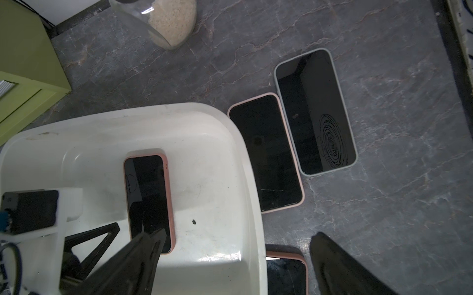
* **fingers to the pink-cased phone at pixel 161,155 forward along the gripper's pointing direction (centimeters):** 16.6
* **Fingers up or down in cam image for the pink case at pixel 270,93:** up
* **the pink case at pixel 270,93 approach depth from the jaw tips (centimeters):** 17.4
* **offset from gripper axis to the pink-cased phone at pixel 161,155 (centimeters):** 11.3 to the left, 4.0 down
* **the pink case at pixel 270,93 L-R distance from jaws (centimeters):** 5.1 to the right
